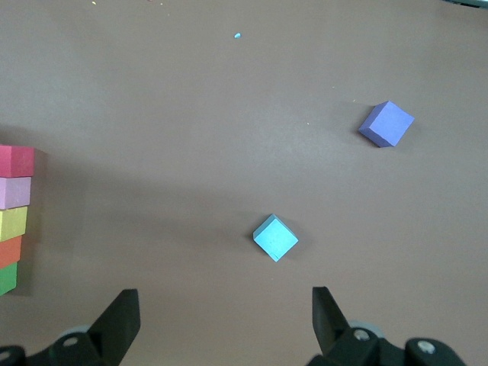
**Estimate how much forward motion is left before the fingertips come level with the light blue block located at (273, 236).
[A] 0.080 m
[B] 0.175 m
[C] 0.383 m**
C

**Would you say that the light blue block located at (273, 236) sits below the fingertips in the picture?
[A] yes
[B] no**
B

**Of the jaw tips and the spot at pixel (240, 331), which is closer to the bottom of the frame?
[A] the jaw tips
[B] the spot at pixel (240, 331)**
B

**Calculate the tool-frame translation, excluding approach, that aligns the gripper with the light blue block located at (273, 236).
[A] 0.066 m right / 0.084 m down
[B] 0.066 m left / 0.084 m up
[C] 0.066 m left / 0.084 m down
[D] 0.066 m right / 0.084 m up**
A

